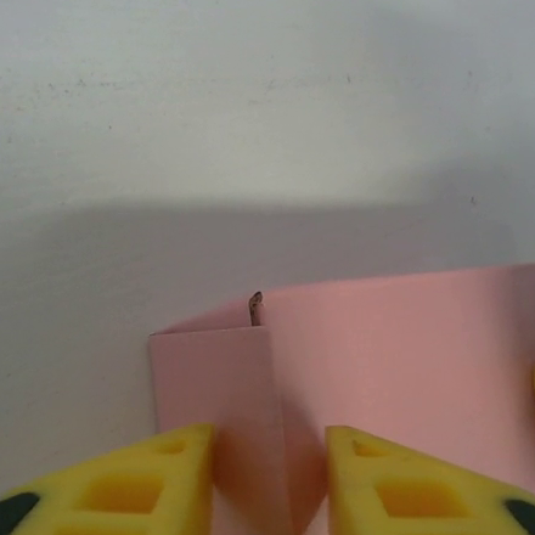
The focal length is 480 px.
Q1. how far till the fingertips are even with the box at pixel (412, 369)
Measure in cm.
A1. 2.5 cm

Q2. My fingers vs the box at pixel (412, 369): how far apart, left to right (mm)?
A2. 34 mm to the right

